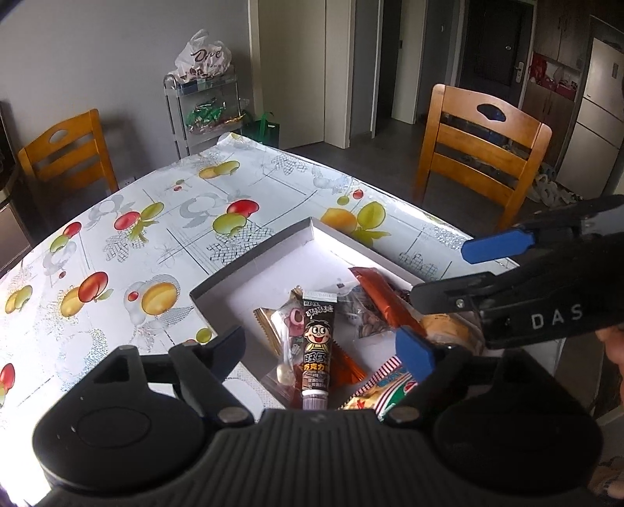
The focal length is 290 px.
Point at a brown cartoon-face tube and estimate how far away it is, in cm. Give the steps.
Location: (318, 343)
Edge pixels: (303, 350), (331, 352)
Span in the image = sqrt((331 - 303)**2 + (352 - 350)**2) = 28 px
Actual span ~ 2.5 cm
Depth = focal length * actual span / span in the image = 290 * 2.5 / 28 = 25.9 cm
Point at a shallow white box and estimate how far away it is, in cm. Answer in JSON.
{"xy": [250, 269], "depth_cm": 35.1}
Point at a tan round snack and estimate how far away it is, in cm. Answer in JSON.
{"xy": [445, 332], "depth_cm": 25.2}
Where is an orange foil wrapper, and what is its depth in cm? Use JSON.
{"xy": [347, 367], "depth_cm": 26.1}
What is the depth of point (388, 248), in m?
0.397
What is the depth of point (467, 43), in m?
2.729
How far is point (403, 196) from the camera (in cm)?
189.2
